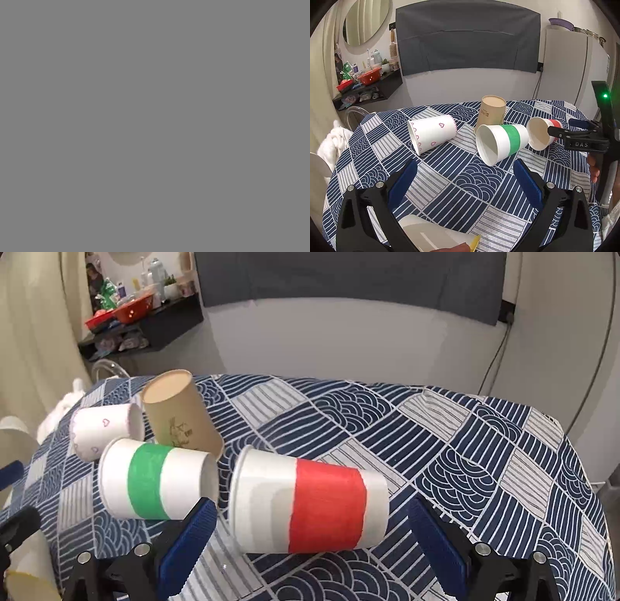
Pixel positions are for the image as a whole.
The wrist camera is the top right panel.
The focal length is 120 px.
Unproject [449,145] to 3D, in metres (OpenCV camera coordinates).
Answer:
(-0.033, 0.042, 0.256)

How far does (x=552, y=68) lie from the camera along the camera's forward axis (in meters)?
0.719

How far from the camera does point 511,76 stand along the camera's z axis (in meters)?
0.902

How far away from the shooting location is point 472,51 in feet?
2.492

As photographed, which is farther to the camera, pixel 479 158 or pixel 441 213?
pixel 479 158

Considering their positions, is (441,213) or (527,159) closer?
(441,213)

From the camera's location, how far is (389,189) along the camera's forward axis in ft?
0.197

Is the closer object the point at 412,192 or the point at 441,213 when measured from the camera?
the point at 441,213

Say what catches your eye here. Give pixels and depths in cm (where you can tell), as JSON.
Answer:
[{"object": "green-banded cup", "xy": [500, 142], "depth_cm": 17.9}, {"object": "heart-printed cup", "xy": [432, 134], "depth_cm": 21.3}, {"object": "clear chair", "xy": [347, 117]}, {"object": "white fridge", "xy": [571, 66]}, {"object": "grey covered screen", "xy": [468, 40], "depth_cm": 70.4}, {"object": "yellow-rimmed white cup", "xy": [437, 234]}]

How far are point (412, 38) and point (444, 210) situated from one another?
98.7 centimetres

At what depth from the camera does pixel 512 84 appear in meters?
0.949

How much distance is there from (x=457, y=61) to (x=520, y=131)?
2.587 ft

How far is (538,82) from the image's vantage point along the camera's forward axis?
3.073ft

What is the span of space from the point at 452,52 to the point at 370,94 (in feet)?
2.223

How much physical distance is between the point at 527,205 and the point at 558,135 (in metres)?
0.129

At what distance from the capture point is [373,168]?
196mm

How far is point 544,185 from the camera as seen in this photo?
64 millimetres

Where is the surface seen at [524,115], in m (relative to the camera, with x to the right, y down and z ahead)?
(0.190, -0.034, 0.344)
